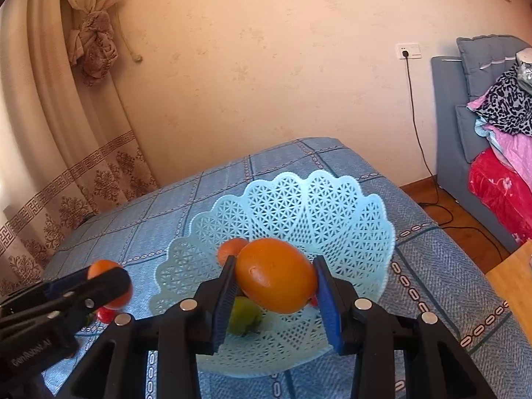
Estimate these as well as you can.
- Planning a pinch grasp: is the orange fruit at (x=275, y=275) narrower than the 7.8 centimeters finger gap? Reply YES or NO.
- YES.
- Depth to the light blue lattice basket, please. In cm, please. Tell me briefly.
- Measured from the camera, the light blue lattice basket is 23.3 centimeters away.
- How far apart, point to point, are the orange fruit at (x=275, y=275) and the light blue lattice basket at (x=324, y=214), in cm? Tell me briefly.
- Straight-line distance, the orange fruit at (x=275, y=275) to the light blue lattice basket at (x=324, y=214): 14.5 centimeters.
